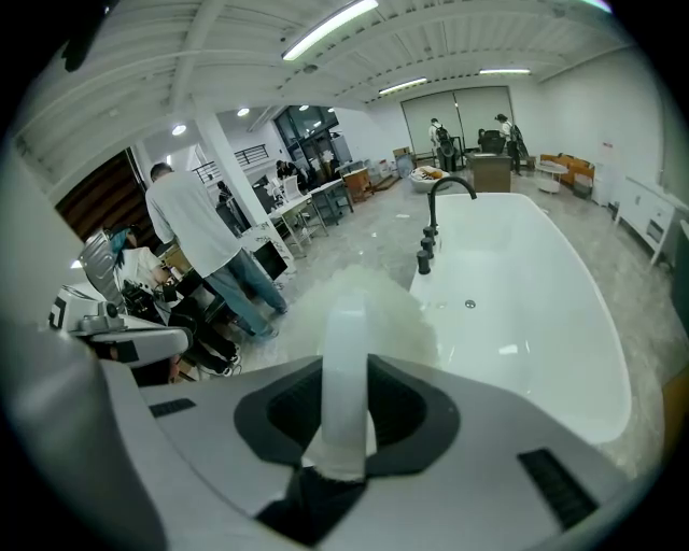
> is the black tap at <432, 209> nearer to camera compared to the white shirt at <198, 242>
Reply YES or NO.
YES
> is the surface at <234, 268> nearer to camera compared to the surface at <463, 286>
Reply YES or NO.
NO
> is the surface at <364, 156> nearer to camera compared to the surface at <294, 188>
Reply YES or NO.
NO
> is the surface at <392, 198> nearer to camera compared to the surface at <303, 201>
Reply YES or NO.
NO
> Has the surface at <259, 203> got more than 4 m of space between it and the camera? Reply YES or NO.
NO
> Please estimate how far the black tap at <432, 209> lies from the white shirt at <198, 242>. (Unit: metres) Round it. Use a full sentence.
The 3D distance between the black tap at <432, 209> and the white shirt at <198, 242> comes to 1.5 m.
